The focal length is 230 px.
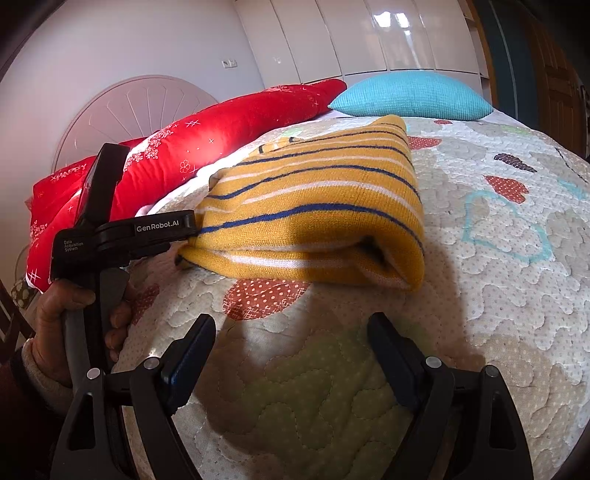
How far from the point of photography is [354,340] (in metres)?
0.10

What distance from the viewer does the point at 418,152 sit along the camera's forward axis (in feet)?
0.83

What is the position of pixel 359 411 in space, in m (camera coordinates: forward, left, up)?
(0.074, -0.028, -0.064)

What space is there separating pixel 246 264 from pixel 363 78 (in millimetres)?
2138

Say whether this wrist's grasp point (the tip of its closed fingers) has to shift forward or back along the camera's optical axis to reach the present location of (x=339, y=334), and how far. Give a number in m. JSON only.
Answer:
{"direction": "back", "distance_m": 0.023}

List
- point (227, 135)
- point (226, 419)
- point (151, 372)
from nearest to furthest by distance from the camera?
point (151, 372) → point (226, 419) → point (227, 135)

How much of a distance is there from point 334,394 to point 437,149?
32.9 centimetres

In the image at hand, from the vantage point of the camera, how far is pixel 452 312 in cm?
9.1

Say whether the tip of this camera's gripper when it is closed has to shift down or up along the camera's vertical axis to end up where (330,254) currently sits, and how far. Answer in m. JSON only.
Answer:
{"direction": "up", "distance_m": 0.036}

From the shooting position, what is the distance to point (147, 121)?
1.03 metres

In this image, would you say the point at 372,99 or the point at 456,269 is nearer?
the point at 456,269

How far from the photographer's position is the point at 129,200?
0.41m

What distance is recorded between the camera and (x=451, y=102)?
0.34 metres

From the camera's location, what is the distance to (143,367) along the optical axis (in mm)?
62

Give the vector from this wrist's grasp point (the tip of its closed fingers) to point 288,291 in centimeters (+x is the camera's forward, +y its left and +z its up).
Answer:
(1.0, 0.3, 1.4)

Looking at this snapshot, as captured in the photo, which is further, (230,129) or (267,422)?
(230,129)

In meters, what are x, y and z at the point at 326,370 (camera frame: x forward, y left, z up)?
(0.094, -0.016, -0.053)

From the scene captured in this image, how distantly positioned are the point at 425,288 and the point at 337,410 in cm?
7.8

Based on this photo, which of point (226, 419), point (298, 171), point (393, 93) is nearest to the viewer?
point (226, 419)

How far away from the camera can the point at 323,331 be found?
0.364 feet

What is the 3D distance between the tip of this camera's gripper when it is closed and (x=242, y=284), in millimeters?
49

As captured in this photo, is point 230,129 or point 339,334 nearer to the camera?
point 339,334

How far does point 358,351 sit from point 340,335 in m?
0.01

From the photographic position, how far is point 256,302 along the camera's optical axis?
139 mm

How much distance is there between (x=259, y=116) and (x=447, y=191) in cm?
61.1

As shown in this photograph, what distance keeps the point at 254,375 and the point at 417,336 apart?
8.1 cm

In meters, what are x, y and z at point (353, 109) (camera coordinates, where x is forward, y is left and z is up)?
(0.482, -0.160, 0.373)
